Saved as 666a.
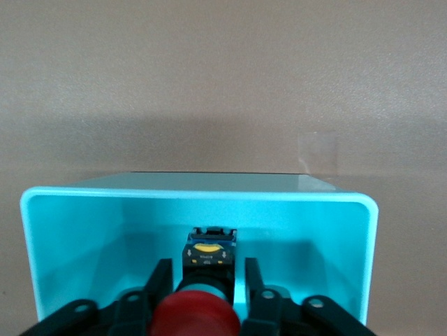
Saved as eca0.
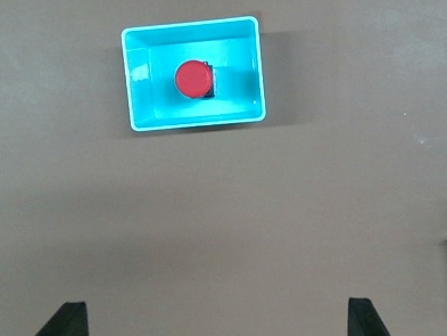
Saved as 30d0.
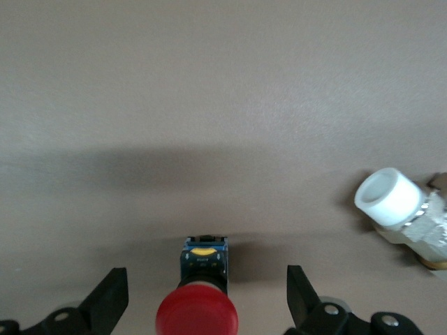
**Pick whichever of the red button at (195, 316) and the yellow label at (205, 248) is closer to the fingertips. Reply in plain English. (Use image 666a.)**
Should be the yellow label.

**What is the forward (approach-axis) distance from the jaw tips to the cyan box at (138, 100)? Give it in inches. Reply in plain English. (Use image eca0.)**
13.5 inches in the pointing direction.

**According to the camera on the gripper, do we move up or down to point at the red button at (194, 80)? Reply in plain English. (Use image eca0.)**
In the picture, up.

